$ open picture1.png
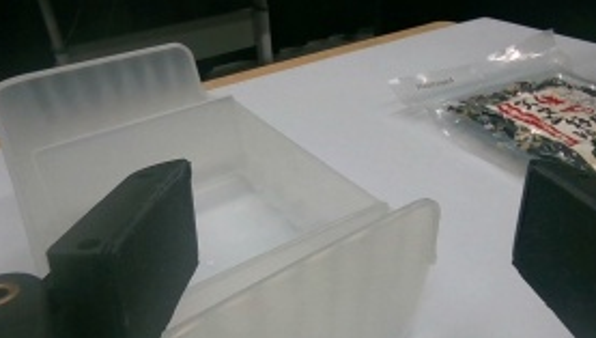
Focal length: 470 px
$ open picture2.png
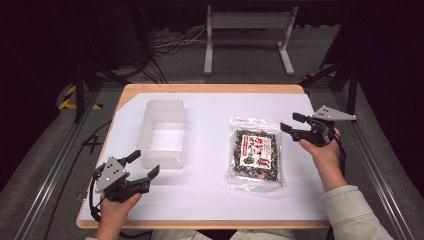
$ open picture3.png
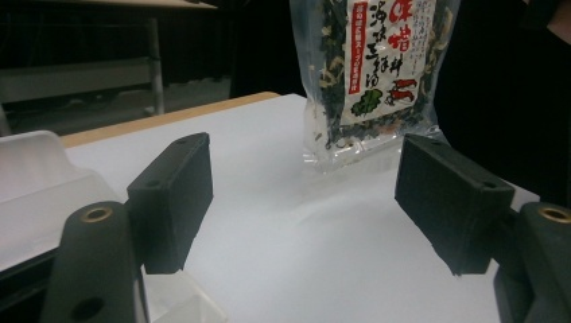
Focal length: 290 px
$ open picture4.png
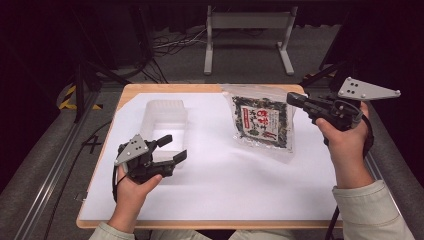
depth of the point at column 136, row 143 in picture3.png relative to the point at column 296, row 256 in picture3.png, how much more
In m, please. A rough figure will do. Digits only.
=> 0.13
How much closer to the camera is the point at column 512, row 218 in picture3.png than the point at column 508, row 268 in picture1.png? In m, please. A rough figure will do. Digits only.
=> 0.18
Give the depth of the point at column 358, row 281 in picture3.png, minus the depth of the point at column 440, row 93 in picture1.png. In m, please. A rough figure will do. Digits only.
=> -0.18
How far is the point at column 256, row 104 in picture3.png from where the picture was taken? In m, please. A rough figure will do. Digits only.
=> 0.63
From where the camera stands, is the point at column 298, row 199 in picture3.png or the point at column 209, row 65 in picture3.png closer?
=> point at column 298, row 199 in picture3.png
